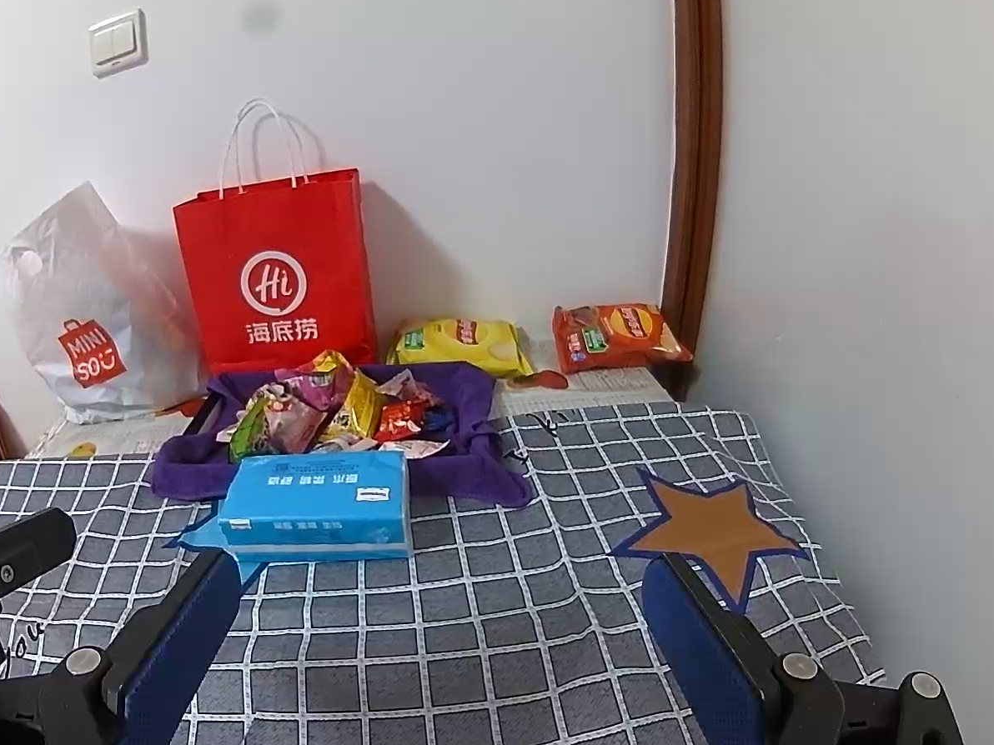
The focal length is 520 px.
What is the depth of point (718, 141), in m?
0.573
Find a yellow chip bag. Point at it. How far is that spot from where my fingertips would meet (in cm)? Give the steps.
Where the fingertips would meet: at (446, 554), depth ≈ 12.9 cm
Yellow chip bag: at (462, 343), depth ≈ 68.7 cm
Forward = object depth − fingertip depth = 68.7 − 12.9 = 55.8 cm
Right of the fingertips ≈ 2.6 cm
Down from the fingertips ≈ -12.9 cm
Distance = √(forward² + right² + down²) = √(55.8² + 2.6² + (-12.9)²) = 57.3 cm
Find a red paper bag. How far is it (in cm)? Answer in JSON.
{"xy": [278, 271], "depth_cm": 58.8}
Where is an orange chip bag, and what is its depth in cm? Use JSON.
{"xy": [616, 337], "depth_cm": 69.8}
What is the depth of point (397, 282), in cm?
72.2
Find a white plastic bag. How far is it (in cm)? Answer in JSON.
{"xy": [87, 312], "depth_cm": 53.3}
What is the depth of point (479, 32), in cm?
53.5
